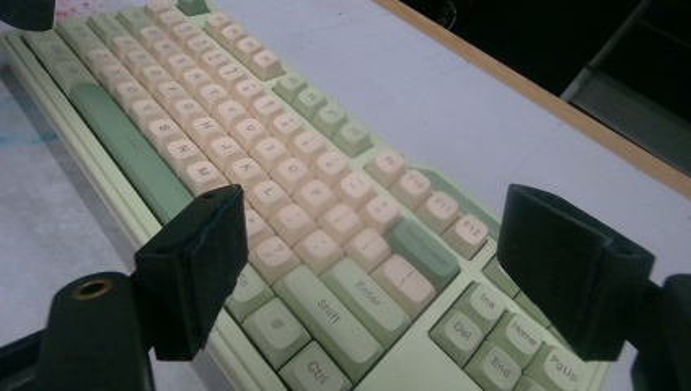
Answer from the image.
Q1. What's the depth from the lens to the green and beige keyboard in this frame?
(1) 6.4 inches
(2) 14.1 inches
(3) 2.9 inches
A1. (1)

